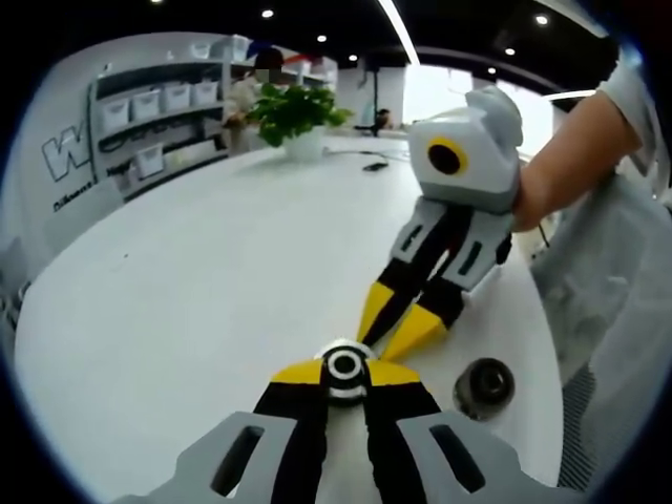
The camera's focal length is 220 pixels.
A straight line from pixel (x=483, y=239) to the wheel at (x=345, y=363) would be 11.7 centimeters long.
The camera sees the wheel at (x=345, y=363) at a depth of 12.8 centimeters.
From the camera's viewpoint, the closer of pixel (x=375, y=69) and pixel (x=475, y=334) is pixel (x=475, y=334).
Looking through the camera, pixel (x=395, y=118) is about 403.7 centimeters away.
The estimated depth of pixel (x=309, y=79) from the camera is 275.7 centimeters.
